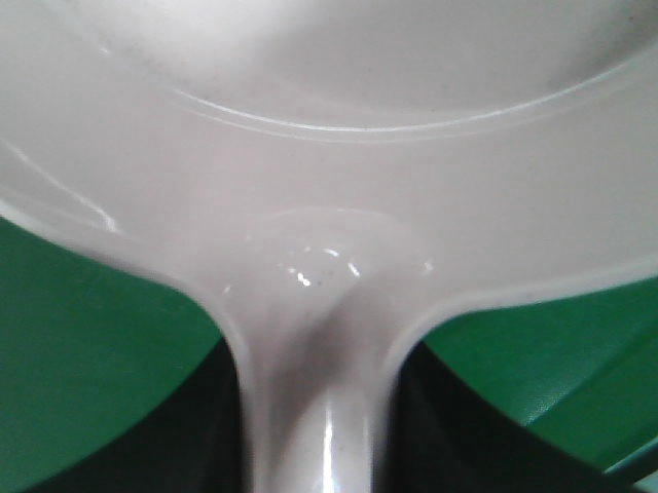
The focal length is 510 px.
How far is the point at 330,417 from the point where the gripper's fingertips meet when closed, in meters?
0.017

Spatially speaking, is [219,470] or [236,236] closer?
[219,470]

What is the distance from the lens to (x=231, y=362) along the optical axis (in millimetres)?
92

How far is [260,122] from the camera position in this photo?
0.123m

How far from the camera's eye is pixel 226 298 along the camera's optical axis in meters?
0.108

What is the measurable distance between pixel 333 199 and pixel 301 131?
21mm

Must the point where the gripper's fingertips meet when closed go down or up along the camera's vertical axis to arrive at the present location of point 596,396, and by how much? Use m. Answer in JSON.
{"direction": "down", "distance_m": 0.034}

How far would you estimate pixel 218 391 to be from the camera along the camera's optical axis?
8.2 cm

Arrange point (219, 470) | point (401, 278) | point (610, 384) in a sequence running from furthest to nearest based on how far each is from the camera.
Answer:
point (610, 384) > point (401, 278) > point (219, 470)

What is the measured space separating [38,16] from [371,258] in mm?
88

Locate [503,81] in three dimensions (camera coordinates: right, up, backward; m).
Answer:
(0.041, 0.031, -0.112)

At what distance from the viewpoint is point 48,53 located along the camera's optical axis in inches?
4.34

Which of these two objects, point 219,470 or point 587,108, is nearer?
point 219,470

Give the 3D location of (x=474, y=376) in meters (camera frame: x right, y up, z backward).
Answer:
(0.060, -0.058, -0.192)

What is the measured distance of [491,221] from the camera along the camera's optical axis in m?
0.109

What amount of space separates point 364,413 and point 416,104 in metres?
0.070

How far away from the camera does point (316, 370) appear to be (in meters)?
0.117

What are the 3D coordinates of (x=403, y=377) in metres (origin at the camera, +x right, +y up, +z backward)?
(0.016, -0.027, -0.091)

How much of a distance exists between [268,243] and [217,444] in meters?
0.052

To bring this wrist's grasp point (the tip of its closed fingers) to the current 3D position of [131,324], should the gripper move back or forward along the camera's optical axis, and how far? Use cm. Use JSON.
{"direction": "forward", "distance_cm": 8.4}

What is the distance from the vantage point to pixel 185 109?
0.119 meters

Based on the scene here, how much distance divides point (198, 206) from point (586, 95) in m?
0.087

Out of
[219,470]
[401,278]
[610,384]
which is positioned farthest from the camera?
[610,384]

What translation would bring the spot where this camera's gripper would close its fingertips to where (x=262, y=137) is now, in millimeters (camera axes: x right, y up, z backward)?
(-13, 51, -3)

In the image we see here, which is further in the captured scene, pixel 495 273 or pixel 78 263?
pixel 78 263

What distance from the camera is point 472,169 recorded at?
0.114m
